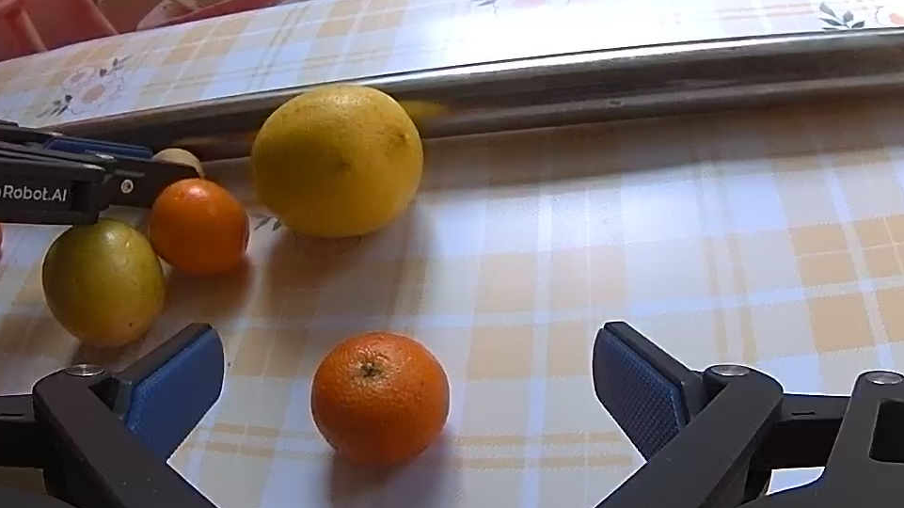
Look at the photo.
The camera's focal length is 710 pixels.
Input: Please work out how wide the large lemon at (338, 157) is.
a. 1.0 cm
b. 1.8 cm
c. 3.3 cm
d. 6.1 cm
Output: d. 6.1 cm
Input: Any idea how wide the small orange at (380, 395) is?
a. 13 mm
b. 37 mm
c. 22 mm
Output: b. 37 mm
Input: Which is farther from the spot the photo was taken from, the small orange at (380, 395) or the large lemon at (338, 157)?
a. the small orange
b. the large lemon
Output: b. the large lemon
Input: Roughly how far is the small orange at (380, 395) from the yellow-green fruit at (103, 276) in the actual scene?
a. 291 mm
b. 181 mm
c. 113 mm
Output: c. 113 mm
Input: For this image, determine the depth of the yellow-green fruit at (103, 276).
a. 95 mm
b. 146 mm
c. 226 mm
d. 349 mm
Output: c. 226 mm
